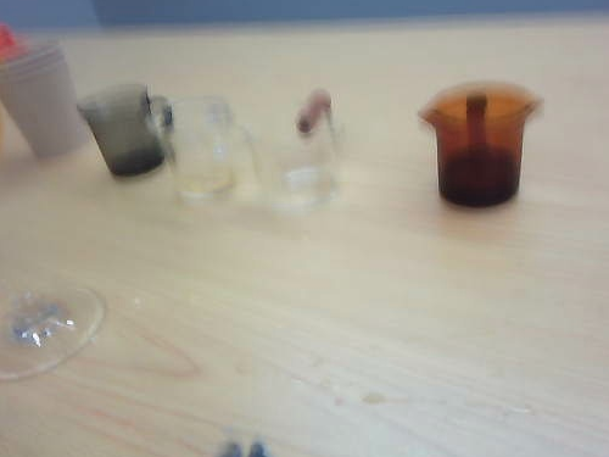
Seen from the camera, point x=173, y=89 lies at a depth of 65 centimetres.
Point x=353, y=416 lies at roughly 24 centimetres from the camera.
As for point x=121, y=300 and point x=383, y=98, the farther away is point x=383, y=98.
